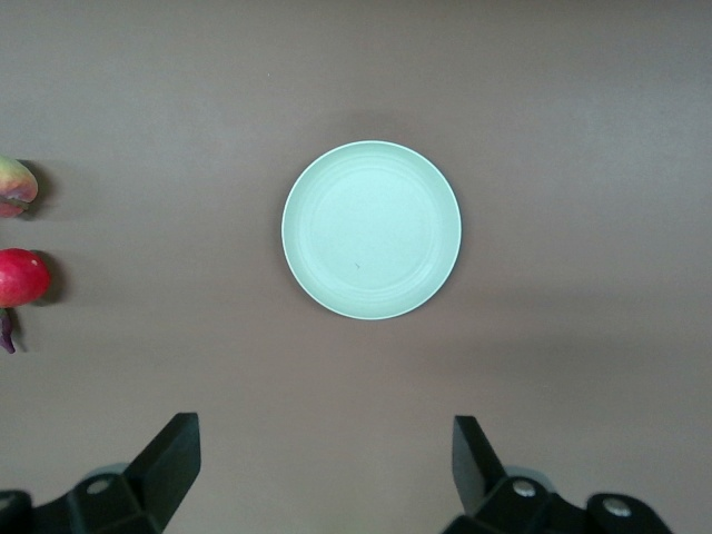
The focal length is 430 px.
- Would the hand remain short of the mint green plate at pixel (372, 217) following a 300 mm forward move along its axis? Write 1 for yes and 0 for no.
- 1
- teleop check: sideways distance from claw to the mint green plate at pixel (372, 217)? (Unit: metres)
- right: 0.032 m
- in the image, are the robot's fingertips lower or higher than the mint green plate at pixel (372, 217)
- lower
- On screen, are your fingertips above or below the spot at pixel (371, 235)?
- below
